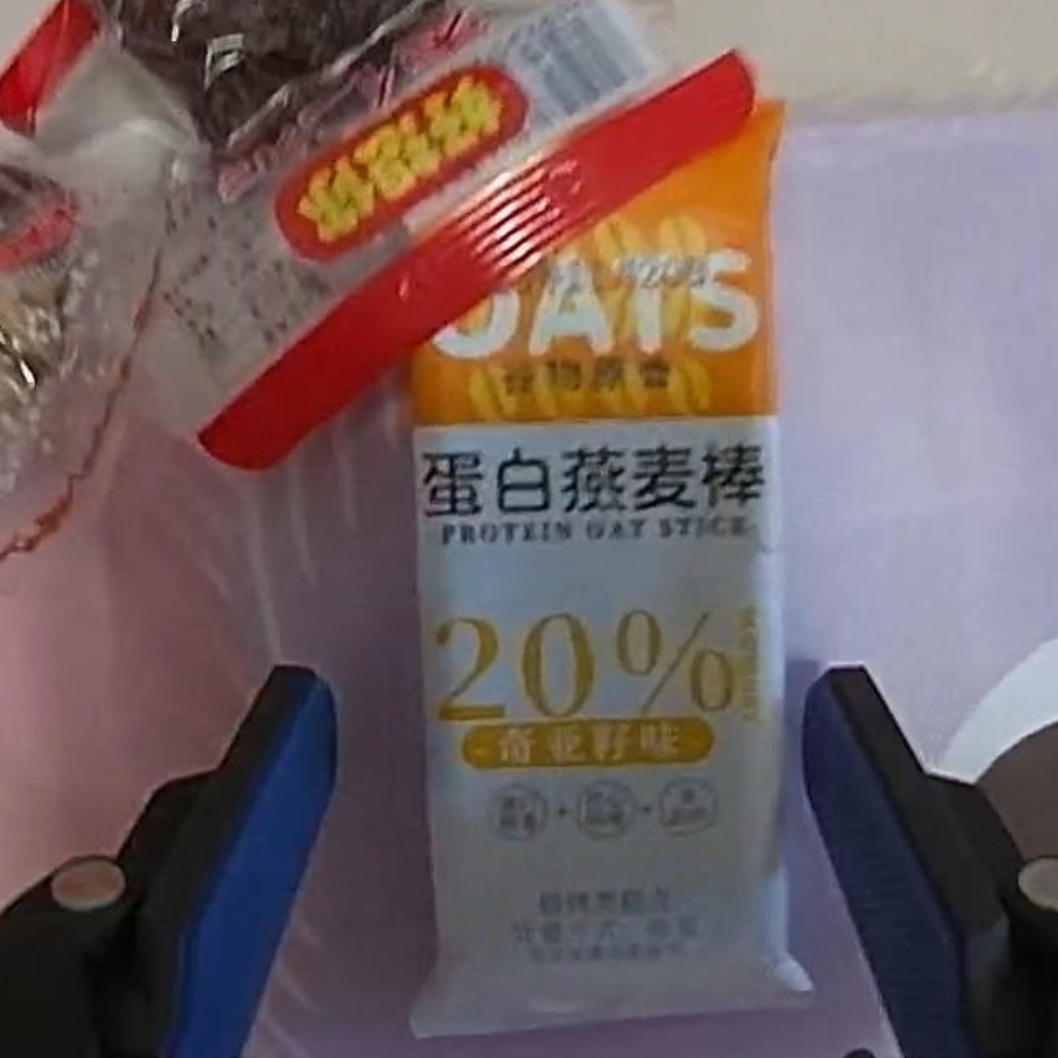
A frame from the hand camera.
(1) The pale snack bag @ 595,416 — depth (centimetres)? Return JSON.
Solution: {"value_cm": 11.3}
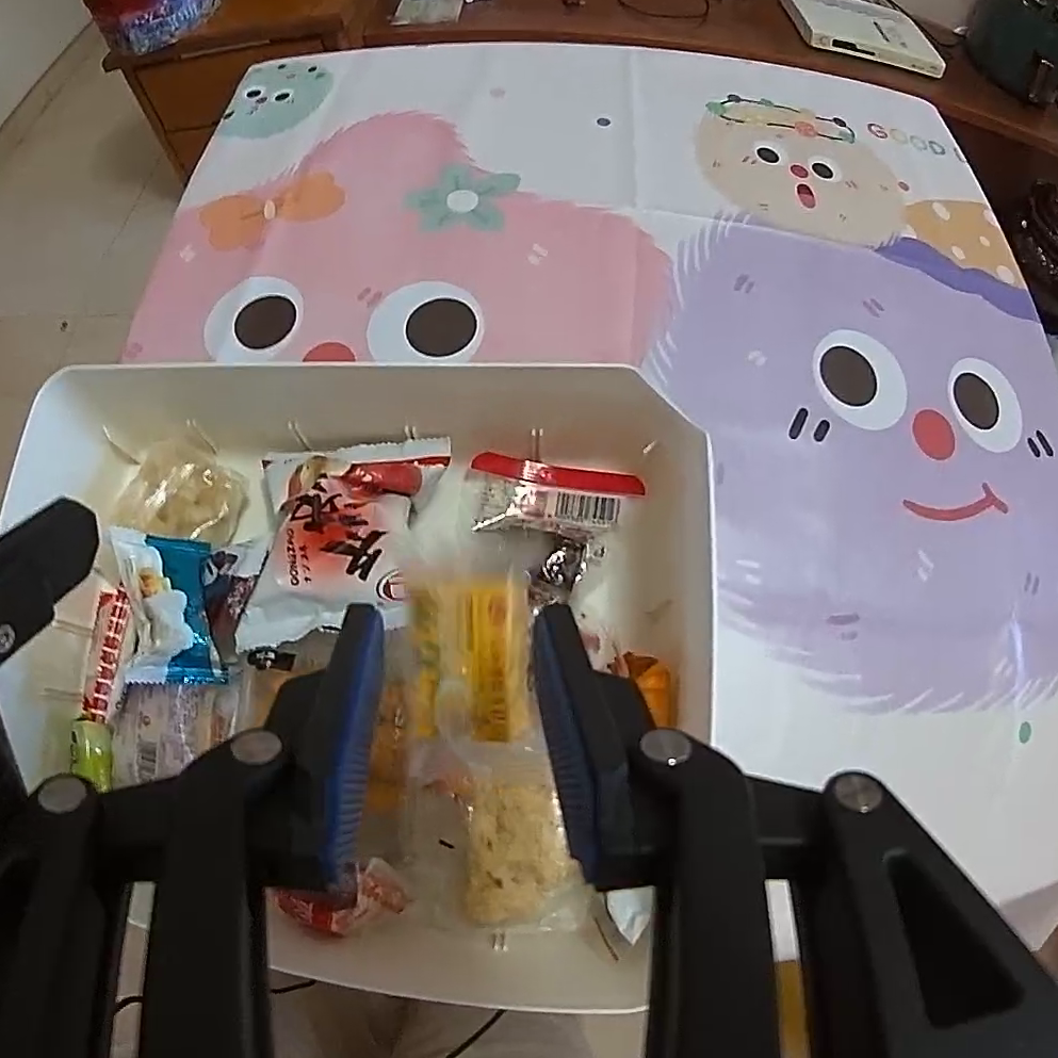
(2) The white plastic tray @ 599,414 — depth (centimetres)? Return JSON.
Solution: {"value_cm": 27.3}
